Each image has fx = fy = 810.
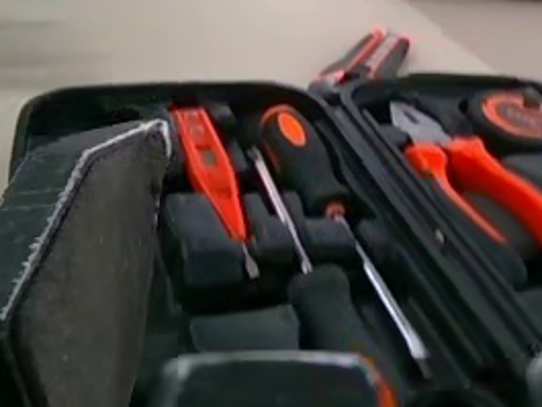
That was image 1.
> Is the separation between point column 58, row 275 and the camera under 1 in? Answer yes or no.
no
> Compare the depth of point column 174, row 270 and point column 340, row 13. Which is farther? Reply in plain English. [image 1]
That's point column 340, row 13.
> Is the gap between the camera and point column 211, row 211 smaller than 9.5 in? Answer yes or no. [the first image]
no
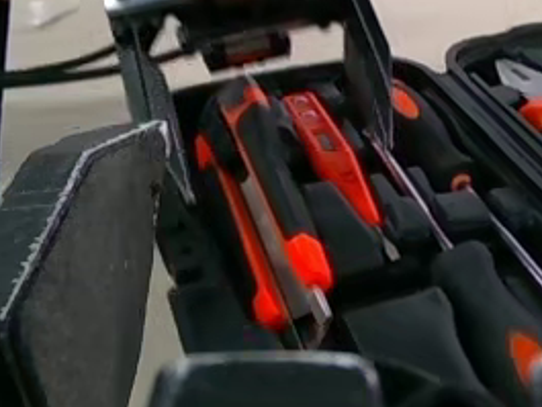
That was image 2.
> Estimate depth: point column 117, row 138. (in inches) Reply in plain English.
Point column 117, row 138 sits about 3.5 in away.
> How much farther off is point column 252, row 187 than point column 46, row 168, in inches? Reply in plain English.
8.3 in more distance.
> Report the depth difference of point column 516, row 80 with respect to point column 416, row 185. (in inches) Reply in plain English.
2.5 in more distance.
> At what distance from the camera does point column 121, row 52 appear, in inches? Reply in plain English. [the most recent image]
Roughly 12.0 in from the viewpoint.
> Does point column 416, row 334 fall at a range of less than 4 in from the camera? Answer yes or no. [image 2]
no
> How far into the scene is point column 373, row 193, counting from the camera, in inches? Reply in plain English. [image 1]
Close to 12.7 in.
